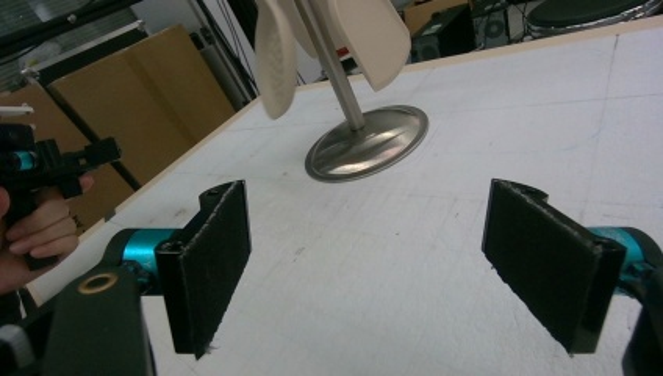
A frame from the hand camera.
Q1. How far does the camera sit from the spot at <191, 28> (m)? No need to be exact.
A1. approx. 2.2 metres

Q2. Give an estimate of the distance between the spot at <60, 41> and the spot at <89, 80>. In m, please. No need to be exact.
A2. approx. 0.5 metres

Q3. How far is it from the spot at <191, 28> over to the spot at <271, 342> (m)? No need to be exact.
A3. approx. 2.4 metres

